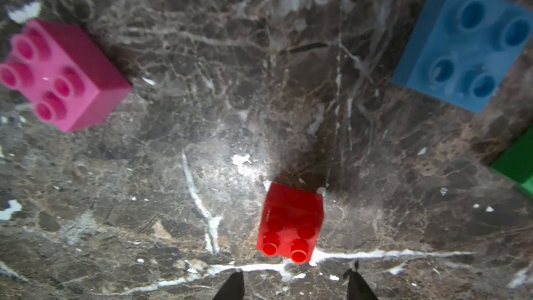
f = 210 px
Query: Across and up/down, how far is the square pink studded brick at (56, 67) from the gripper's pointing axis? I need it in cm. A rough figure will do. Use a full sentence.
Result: The alignment correction needed for the square pink studded brick at (56, 67) in the gripper frame is 10 centimeters to the left and 8 centimeters up.
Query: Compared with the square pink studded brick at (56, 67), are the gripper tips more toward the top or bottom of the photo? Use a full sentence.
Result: The gripper tips are closer to the bottom edge than the square pink studded brick at (56, 67).
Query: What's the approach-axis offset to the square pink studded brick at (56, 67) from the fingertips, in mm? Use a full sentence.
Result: Ignoring sideways offset, the square pink studded brick at (56, 67) is ahead of the fingertips along the approach axis by 31 millimeters.
